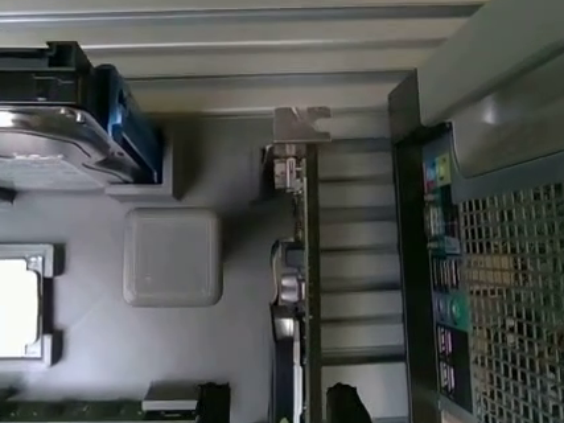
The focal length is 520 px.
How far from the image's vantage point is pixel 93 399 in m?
0.275

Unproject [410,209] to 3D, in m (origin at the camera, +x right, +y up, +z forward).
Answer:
(0.069, 0.001, 0.289)

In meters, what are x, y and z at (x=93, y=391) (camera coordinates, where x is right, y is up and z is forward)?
(-0.103, -0.098, 0.275)

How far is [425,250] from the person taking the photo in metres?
0.287

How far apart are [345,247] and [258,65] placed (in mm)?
118

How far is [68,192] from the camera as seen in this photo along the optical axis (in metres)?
0.280

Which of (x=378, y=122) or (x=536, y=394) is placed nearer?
(x=536, y=394)

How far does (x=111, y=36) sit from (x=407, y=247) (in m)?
0.208

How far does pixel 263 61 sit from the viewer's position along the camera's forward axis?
305mm

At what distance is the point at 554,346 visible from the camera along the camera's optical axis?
18.5 centimetres

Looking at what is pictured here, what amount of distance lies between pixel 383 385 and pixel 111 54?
0.246 meters

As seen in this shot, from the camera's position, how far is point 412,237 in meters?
0.288

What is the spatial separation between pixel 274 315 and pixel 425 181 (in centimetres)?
12.1

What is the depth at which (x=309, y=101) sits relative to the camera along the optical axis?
1.003 feet

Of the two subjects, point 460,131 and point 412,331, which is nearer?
point 460,131

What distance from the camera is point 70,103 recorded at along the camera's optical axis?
140mm

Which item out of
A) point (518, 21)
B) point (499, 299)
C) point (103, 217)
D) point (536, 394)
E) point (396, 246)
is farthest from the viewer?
point (396, 246)

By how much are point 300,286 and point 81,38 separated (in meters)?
0.199

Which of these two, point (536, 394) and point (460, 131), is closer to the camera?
point (536, 394)

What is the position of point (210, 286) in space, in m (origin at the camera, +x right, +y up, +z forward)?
(-0.020, -0.021, 0.148)

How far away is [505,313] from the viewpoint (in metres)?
0.217

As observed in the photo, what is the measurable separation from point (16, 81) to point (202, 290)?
7.8 centimetres

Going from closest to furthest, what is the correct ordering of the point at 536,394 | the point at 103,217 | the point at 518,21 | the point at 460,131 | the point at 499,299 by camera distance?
1. the point at 518,21
2. the point at 536,394
3. the point at 499,299
4. the point at 460,131
5. the point at 103,217
